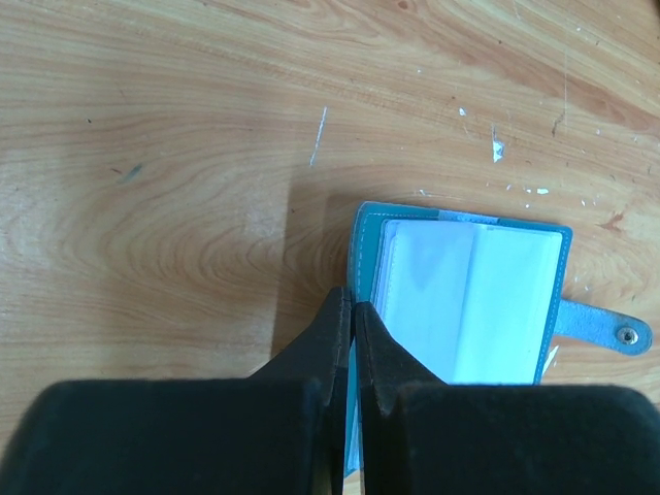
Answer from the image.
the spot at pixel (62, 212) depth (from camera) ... 133 mm
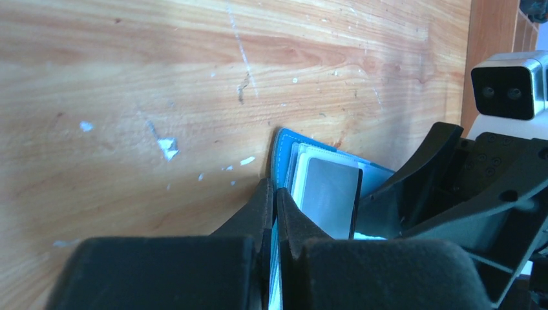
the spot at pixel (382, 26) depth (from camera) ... 218 mm
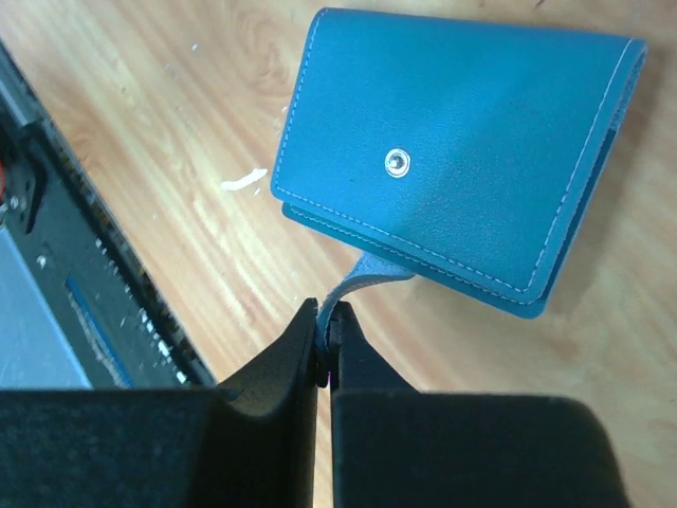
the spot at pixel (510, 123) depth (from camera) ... 123 mm
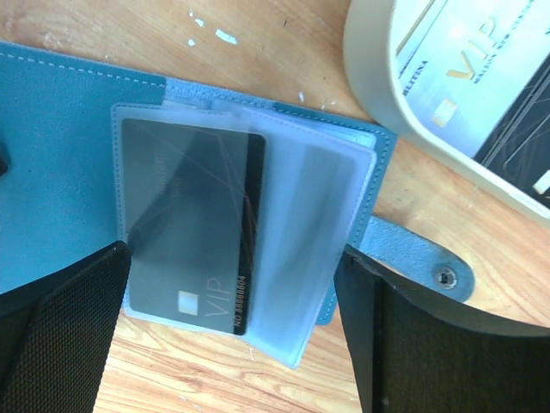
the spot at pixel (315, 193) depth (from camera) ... 129 mm
